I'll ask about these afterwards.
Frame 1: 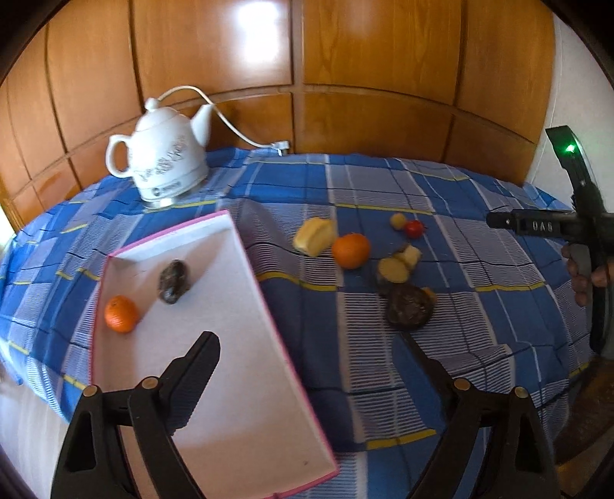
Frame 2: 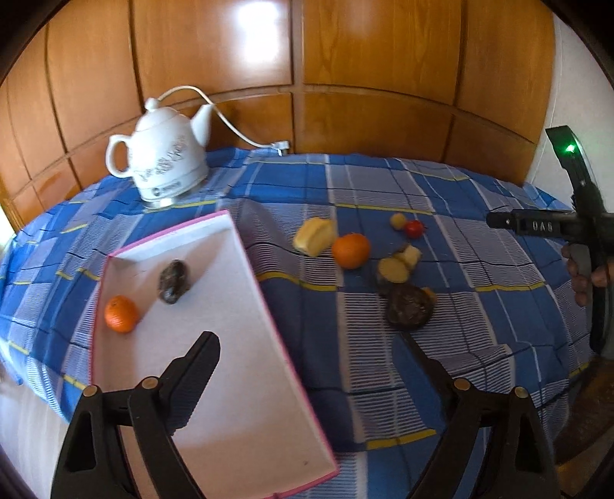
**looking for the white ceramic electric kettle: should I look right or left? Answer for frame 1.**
left

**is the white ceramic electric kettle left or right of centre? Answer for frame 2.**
left

